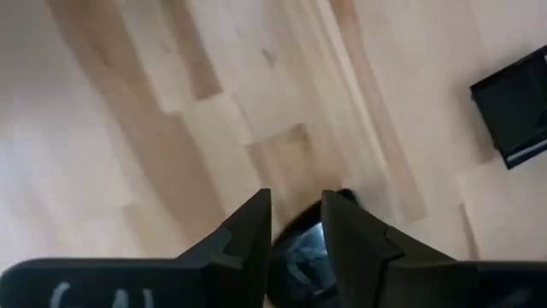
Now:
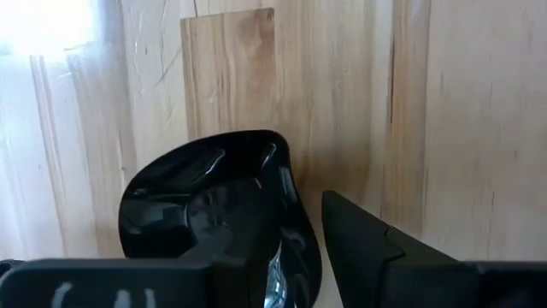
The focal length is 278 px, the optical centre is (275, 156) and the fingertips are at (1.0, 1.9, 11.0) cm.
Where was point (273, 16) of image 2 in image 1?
[305, 127]
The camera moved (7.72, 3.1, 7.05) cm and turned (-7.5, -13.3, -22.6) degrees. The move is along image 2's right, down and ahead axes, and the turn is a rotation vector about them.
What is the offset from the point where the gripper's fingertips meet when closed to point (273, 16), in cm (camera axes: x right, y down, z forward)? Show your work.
Same point in image 1: (305, 127)
Lens distortion: small
With the camera's turn undone = (305, 127) rotated by (7.5, 13.3, 22.6) degrees = (390, 116)
Disparity in x = 390 - 273 = 117 px
Pixels from centre = 390 - 275 = 115 px
Depth = (focal length · move right - pixels from centre · move ahead) / disparity = (278 · 7.72 - 115 · 7.05) / 117 = (2146.16 - 810.75) / 117 = 1335.41 / 117 = 11.4 cm
Right of the camera = (x - centre x) · depth / focal length = (273 - 275) · 11.4 / 278 = -0.1 cm
Down from the camera = (y - centre y) · depth / focal length = (16 - 156) · 11.4 / 278 = -5.7 cm
Offset = (right, down, depth) - fingertips = (-0.1, -5.7, 11.4) - (1.0, 1.9, 11.0) = (-1.1, -7.6, 0.4) cm
Between the fingers? no
